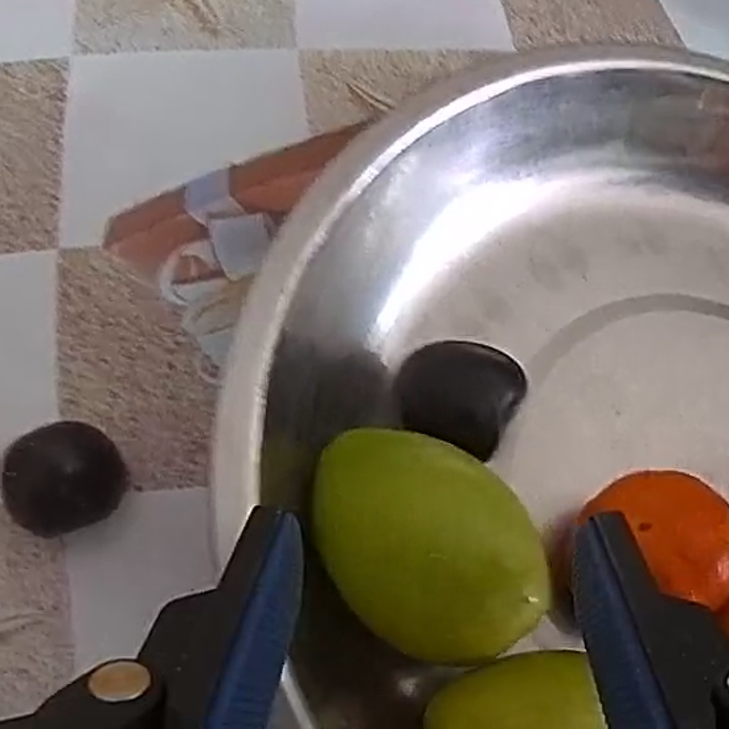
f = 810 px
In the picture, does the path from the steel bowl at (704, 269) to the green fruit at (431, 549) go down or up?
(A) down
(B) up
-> (A)
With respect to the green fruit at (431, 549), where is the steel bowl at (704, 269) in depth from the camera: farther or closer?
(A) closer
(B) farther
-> (B)
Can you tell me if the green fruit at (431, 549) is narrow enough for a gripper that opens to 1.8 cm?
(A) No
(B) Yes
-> (A)
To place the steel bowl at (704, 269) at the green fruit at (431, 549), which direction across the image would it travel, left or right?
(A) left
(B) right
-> (A)
